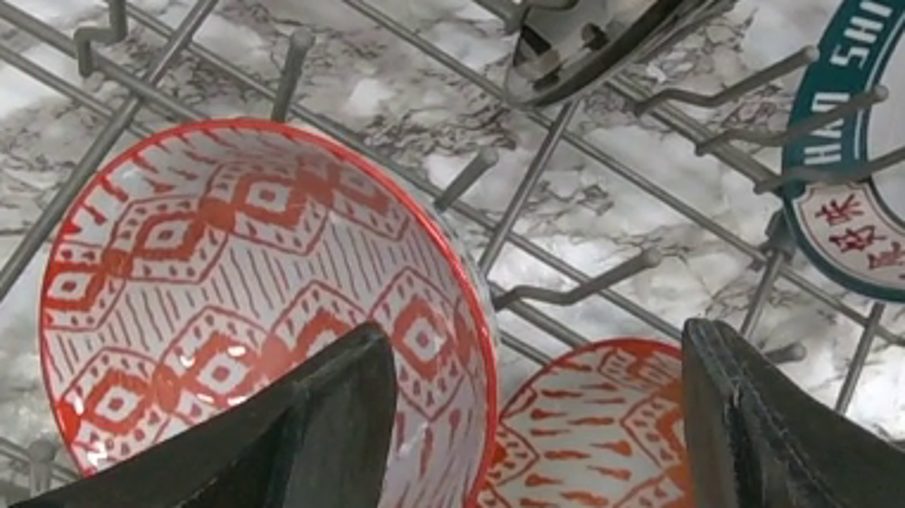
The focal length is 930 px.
**Question:** Tell me whether the jaws would still fall short of the red patterned bowl at x=231, y=243 once pushed 60 mm along their axis. Answer yes or no.
**Answer:** Yes

**Question:** Which direction and how far sideways to align the fingertips with the red patterned bowl at x=231, y=243? Reply in plain English.
**Answer:** 86 mm left, approximately.

